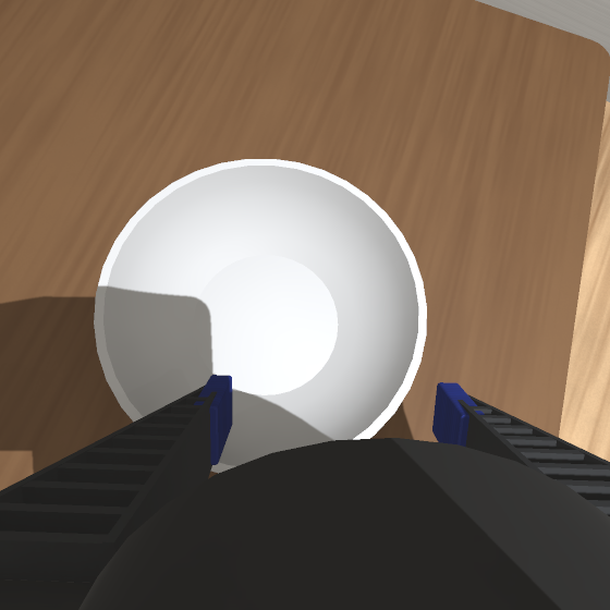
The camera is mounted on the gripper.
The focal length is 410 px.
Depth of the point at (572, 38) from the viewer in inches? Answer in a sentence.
The camera is 9.4 inches from the point at (572, 38).
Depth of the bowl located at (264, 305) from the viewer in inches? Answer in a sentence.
The camera is 6.9 inches from the bowl located at (264, 305).
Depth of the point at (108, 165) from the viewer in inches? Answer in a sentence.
The camera is 7.5 inches from the point at (108, 165).
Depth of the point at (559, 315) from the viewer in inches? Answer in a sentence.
The camera is 7.4 inches from the point at (559, 315).
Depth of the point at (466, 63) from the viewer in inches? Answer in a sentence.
The camera is 8.9 inches from the point at (466, 63).
